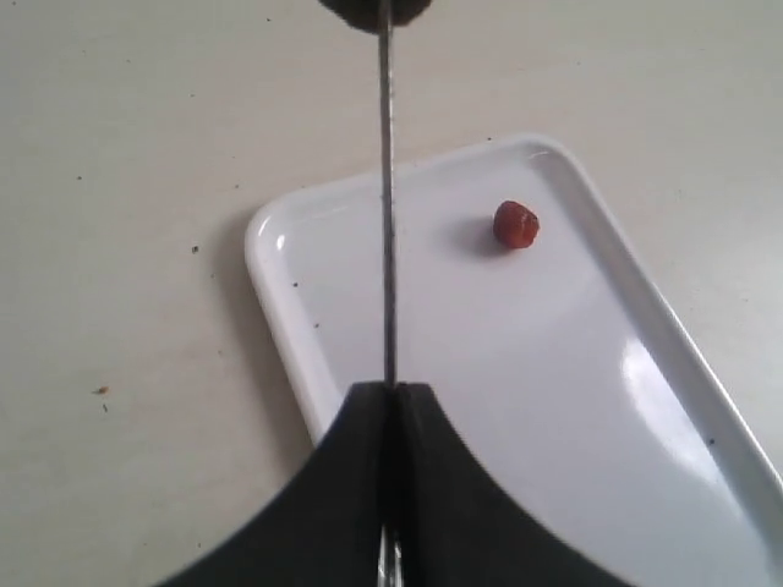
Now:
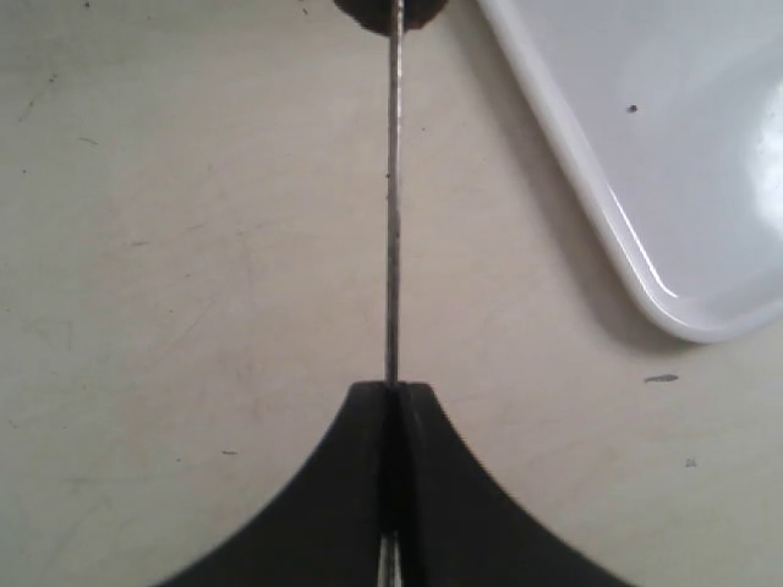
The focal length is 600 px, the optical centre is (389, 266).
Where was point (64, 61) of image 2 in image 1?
out of view
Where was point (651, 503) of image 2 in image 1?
out of view
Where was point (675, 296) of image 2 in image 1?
out of view
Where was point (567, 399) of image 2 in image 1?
out of view
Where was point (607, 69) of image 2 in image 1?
hidden
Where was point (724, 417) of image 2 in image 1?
out of view
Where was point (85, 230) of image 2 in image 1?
out of view
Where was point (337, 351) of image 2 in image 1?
out of view
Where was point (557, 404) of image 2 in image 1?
out of view
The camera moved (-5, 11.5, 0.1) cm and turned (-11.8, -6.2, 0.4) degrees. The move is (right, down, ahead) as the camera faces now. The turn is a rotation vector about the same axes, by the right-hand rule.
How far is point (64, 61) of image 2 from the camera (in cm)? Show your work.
In image 1: out of view, so can't triangulate
Depth by eye ≈ 24.1 cm
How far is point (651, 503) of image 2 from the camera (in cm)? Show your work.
In image 1: out of view, so can't triangulate
Depth by eye ≈ 22.2 cm
